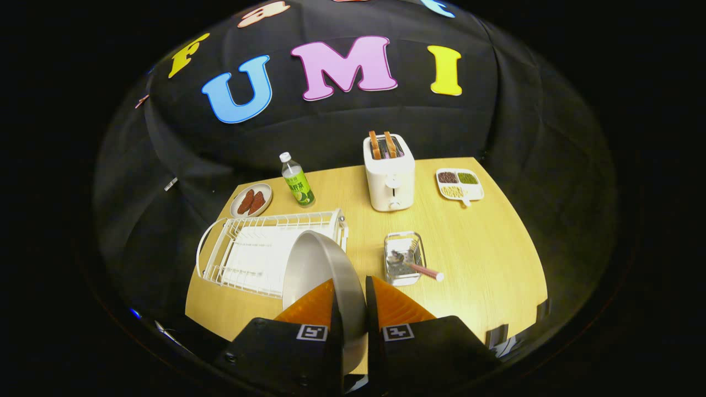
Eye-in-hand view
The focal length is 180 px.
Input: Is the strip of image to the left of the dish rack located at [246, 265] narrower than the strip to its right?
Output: yes
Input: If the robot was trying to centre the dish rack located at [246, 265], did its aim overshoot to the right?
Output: yes
